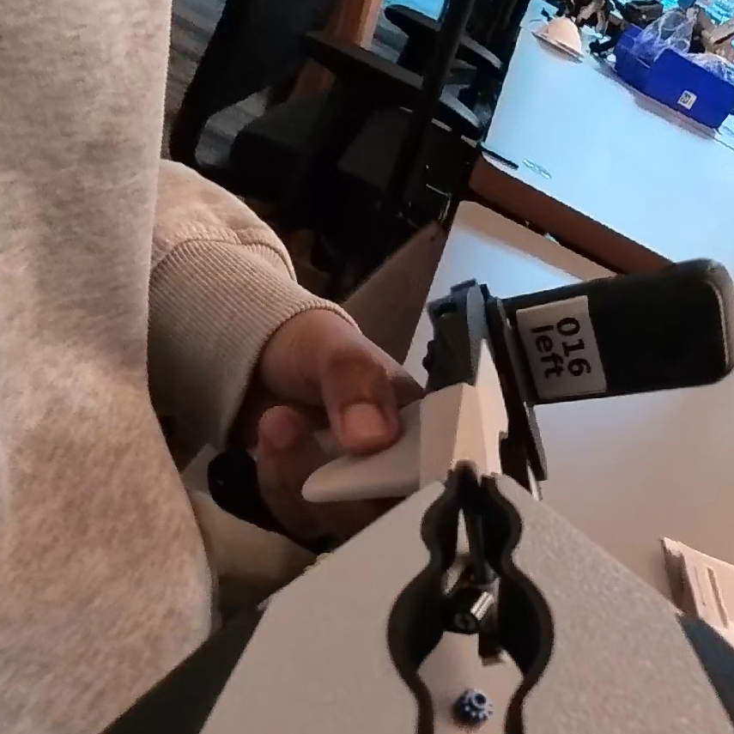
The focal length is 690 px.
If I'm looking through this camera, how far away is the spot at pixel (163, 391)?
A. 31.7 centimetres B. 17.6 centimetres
A
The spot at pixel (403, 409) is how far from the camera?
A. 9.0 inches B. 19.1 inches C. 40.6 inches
A
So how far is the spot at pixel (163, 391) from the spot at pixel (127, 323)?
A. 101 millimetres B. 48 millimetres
B
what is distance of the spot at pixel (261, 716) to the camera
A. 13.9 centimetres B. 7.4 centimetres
B
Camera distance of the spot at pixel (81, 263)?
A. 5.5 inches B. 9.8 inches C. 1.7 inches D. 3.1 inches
B
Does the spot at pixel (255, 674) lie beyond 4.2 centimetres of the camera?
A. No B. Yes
B
